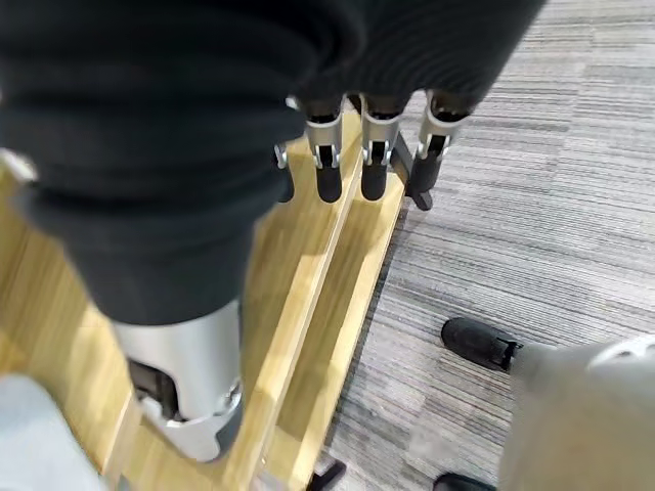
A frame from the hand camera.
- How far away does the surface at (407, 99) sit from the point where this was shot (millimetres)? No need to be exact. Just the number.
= 102
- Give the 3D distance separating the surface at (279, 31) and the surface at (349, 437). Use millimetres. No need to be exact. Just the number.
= 633
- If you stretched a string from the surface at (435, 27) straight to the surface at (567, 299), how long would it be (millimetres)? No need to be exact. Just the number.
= 564
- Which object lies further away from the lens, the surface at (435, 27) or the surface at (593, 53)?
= surface at (593, 53)
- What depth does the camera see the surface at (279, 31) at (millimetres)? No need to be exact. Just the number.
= 42
